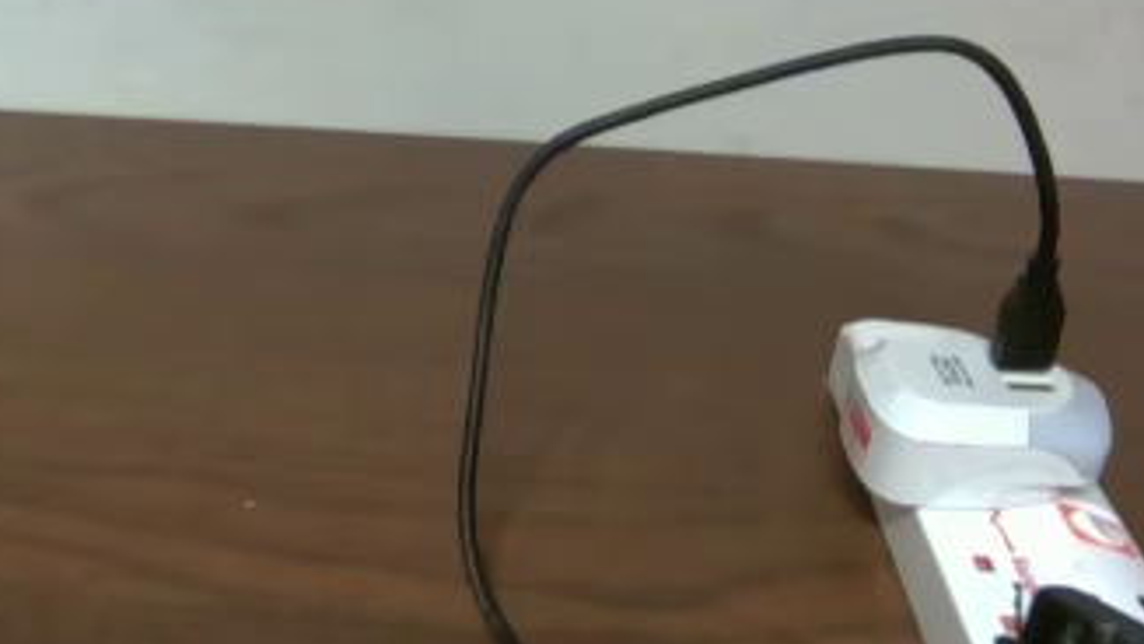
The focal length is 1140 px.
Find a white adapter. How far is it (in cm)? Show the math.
Location: (977, 442)
Endpoints: (913, 605), (1122, 523)
Apparent size = sqrt((1122 - 913)**2 + (605 - 523)**2) = 225 px
True size ~ 6.8 cm
Depth = focal length * true size / apparent size = 1140 * 6.8 / 225 = 34.5 cm
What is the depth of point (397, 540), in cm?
35.2
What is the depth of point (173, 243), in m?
0.52
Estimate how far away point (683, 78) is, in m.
0.59
